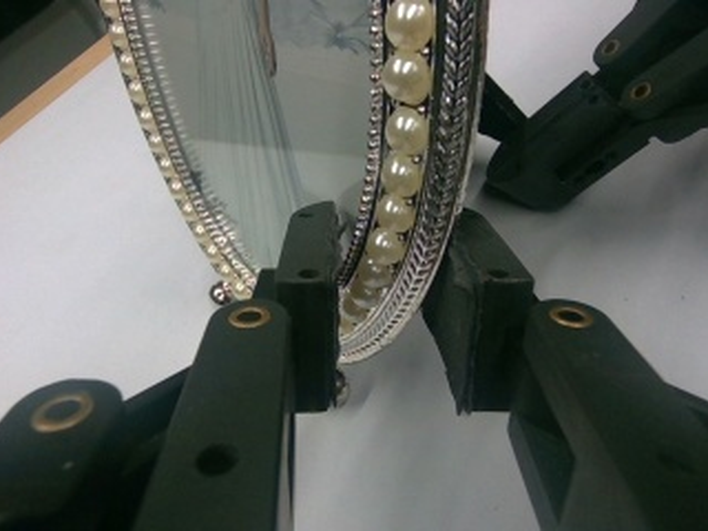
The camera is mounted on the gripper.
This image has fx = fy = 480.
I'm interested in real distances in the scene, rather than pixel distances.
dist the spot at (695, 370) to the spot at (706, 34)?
~0.082 m.
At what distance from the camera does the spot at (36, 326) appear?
~0.201 m.
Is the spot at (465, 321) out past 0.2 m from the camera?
No.
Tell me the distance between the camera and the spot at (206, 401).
~0.061 m.
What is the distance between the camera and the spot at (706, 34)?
~0.110 m.
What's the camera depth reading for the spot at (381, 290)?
~0.098 m.
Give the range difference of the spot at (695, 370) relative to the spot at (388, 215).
~0.035 m.
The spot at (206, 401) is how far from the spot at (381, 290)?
~0.047 m.
